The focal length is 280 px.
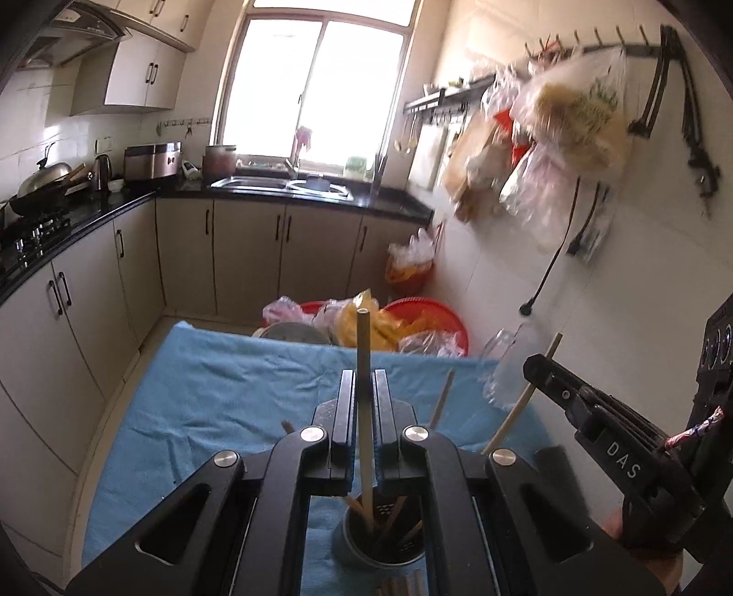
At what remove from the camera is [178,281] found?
134.4 centimetres

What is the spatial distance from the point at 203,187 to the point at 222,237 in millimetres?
303

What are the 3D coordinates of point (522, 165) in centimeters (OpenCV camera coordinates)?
(36.3, -32.3, 51.8)

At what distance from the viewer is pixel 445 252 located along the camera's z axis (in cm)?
116.5

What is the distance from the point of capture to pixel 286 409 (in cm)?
37.5

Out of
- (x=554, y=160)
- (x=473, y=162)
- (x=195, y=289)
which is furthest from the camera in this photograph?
(x=195, y=289)

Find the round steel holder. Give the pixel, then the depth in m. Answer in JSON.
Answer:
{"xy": [380, 541], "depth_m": 0.185}

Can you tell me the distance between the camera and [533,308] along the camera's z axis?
646 mm

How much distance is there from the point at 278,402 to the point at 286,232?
1.07m

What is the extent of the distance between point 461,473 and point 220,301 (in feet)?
5.33

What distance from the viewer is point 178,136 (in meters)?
1.32

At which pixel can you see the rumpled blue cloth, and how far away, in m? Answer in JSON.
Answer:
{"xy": [220, 390], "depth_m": 0.367}

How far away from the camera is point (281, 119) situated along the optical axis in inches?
59.31

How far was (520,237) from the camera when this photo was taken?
711 mm

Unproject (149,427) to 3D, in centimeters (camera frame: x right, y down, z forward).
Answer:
(-28.9, 16.4, 26.9)

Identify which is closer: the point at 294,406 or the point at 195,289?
the point at 294,406

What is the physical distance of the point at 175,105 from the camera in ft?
3.89

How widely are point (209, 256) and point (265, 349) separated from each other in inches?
43.30

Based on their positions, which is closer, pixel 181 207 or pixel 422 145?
pixel 181 207
